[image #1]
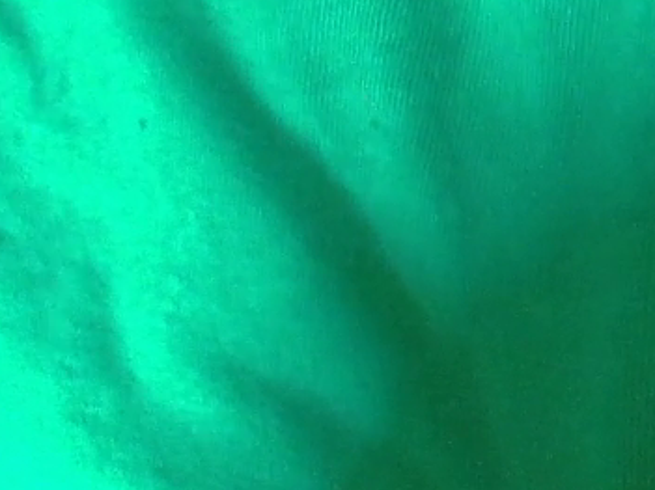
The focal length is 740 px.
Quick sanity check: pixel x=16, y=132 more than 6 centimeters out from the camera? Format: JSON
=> {"result": true}
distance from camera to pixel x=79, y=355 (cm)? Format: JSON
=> {"result_cm": 13}
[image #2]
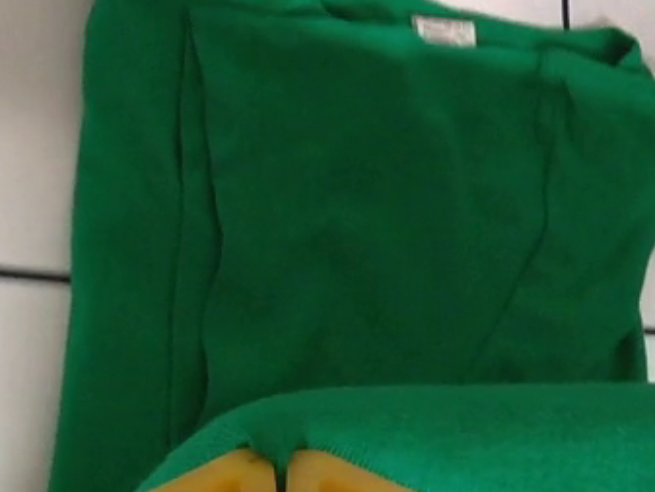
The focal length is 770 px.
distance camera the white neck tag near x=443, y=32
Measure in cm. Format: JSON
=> {"result_cm": 32}
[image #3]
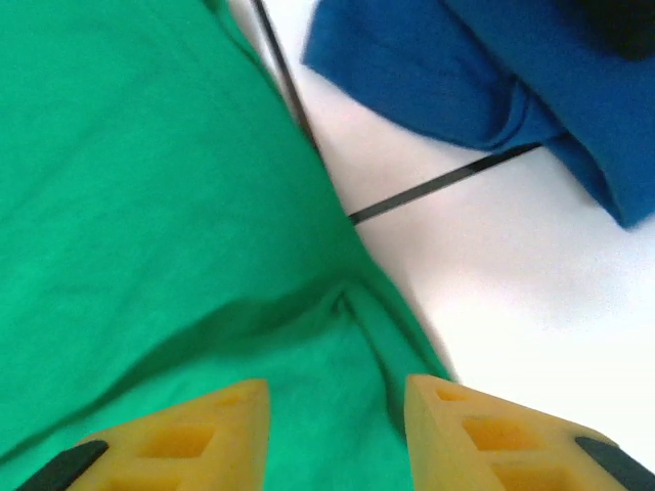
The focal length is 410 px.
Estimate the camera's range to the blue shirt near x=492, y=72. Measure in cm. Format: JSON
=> {"result_cm": 12}
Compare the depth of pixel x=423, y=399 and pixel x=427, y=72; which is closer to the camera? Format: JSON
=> {"result": "pixel x=423, y=399"}
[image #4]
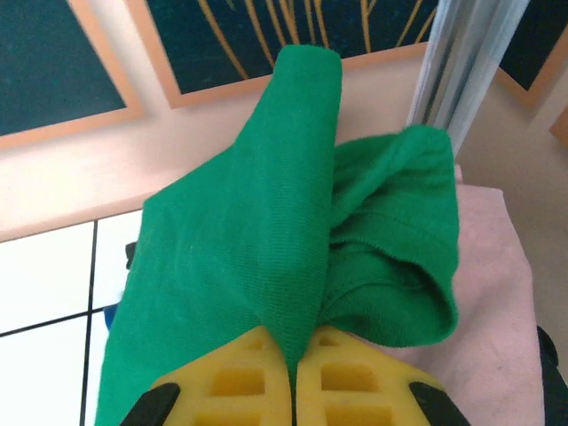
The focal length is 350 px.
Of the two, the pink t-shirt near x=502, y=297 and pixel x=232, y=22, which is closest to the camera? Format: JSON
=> {"result": "pink t-shirt near x=502, y=297"}
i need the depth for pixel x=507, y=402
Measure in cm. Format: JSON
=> {"result_cm": 17}
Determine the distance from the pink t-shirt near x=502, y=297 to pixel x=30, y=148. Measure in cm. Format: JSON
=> {"result_cm": 35}
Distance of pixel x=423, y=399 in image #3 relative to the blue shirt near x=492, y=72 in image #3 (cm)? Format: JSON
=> {"result_cm": 9}
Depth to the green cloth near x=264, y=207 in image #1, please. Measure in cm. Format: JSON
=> {"result_cm": 11}
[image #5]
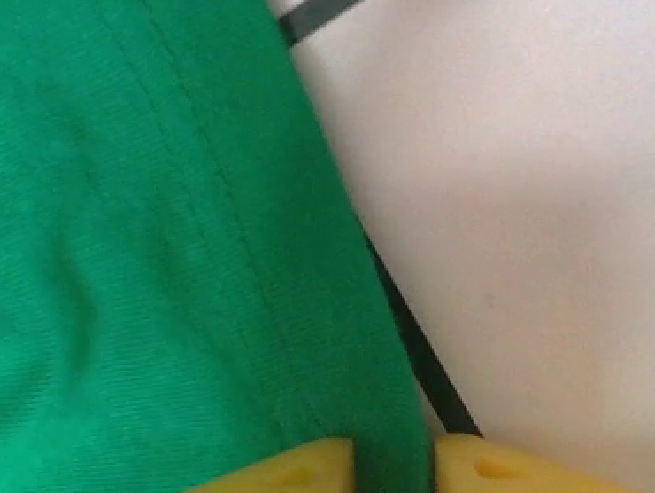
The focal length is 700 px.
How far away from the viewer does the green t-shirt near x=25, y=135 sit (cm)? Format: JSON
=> {"result_cm": 10}
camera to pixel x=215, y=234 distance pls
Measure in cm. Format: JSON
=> {"result_cm": 9}
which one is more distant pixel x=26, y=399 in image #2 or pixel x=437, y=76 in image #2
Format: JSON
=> {"result": "pixel x=437, y=76 in image #2"}
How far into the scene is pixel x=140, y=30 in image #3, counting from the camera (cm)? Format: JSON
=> {"result_cm": 16}
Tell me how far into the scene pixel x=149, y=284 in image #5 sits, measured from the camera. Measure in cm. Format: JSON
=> {"result_cm": 10}
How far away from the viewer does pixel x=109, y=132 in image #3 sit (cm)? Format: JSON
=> {"result_cm": 16}
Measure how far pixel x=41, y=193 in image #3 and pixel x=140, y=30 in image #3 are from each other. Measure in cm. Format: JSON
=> {"result_cm": 8}
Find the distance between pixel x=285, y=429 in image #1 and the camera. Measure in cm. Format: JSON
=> {"result_cm": 11}
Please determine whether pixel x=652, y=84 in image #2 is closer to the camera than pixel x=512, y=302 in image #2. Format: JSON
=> {"result": false}
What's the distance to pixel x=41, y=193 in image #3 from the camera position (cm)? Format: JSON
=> {"result_cm": 17}
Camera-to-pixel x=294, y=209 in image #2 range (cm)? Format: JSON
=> {"result_cm": 27}
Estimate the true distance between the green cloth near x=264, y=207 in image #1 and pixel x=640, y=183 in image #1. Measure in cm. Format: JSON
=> {"result_cm": 5}
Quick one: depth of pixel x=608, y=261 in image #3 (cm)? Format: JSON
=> {"result_cm": 11}
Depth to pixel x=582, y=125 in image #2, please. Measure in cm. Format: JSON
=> {"result_cm": 34}
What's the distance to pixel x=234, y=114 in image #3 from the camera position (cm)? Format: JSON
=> {"result_cm": 15}
